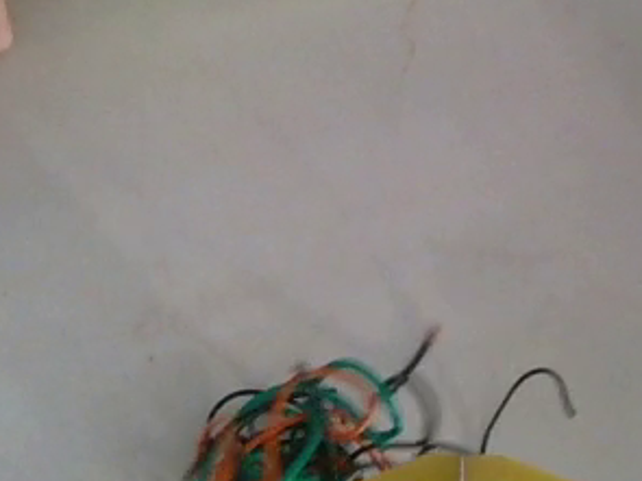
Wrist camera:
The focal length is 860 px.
> I want to know how far point (610, 416) is from the camera.
A. 31.7 cm
B. 17.8 cm
A
> How far does the camera sit from point (619, 294)?
A. 32.7 cm
B. 46.3 cm
C. 23.1 cm
A
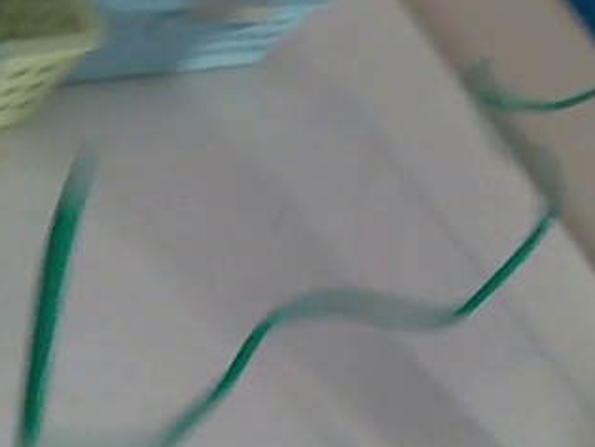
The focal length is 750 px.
> I want to know how far point (470, 67) is from the camera.
A. 80.6 cm
B. 39.2 cm
A
> How far does the camera sit from point (360, 266)?
A. 6.5 cm
B. 26.6 cm
C. 53.9 cm
D. 13.1 cm
C
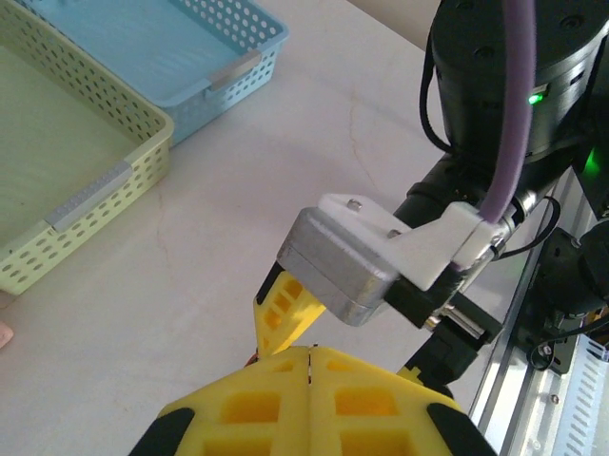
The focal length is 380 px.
> I want to know how far point (493, 407) is from the camera.
A. 59.4 cm
B. 38.6 cm
B
> How far does the camera sit from point (489, 226)?
A. 12.5 cm
B. 18.8 cm
A
